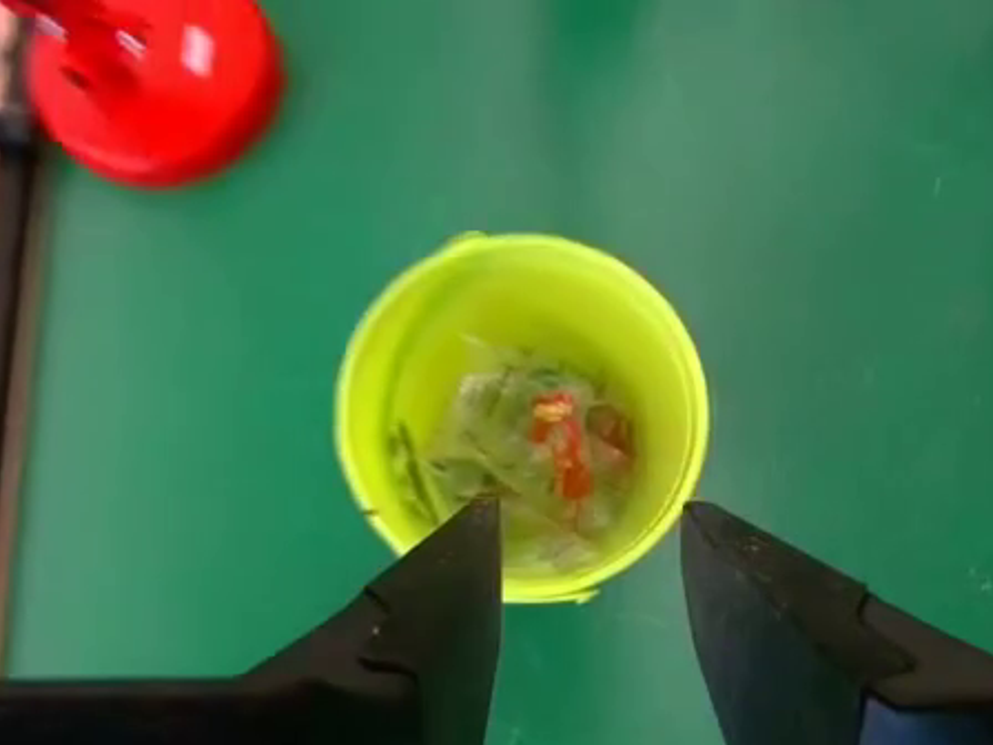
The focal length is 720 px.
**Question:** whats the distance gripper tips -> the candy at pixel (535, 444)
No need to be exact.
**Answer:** 24 centimetres

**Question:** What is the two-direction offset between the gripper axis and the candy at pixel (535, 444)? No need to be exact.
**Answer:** left 1 centimetre / down 8 centimetres

